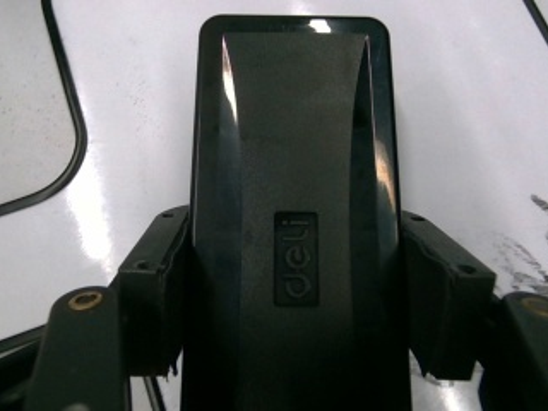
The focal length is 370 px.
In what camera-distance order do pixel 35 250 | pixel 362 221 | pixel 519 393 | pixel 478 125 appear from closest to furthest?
pixel 519 393 → pixel 362 221 → pixel 35 250 → pixel 478 125

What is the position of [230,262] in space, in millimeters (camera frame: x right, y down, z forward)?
(-9, 11, 73)

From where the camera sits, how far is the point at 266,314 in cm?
7.2

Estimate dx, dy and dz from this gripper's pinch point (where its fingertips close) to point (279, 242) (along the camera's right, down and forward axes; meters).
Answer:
(0.000, 0.001, -0.038)

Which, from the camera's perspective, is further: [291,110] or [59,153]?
[59,153]

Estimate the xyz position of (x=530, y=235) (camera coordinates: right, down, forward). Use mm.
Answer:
(81, 10, 123)

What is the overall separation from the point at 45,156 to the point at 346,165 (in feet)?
0.322

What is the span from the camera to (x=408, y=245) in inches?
3.01

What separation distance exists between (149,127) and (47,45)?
0.049 m

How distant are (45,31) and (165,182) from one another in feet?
0.235

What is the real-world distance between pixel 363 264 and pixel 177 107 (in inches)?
3.21

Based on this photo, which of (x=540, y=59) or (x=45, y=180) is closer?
(x=45, y=180)

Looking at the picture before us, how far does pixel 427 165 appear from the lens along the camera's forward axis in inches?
4.92

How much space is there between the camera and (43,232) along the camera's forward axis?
0.360 feet

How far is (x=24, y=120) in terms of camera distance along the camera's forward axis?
119 mm

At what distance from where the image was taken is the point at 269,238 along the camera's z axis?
0.244 ft

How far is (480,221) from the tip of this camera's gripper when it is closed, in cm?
6.5

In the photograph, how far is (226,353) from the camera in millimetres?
71

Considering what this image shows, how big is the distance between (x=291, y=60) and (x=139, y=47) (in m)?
0.070

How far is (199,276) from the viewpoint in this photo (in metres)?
0.073

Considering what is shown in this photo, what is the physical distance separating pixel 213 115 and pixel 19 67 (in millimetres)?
91

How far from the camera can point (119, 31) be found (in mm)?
125

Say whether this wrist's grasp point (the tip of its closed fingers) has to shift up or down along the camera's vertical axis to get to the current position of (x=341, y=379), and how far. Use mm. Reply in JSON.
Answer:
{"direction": "down", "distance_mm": 26}

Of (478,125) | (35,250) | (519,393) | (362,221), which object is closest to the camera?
(519,393)

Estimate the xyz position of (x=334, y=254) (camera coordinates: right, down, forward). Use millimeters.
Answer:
(12, 10, 74)

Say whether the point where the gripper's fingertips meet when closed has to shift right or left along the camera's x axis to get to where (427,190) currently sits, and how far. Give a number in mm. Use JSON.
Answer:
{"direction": "right", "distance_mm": 48}

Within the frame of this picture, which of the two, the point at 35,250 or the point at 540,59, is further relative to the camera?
the point at 540,59
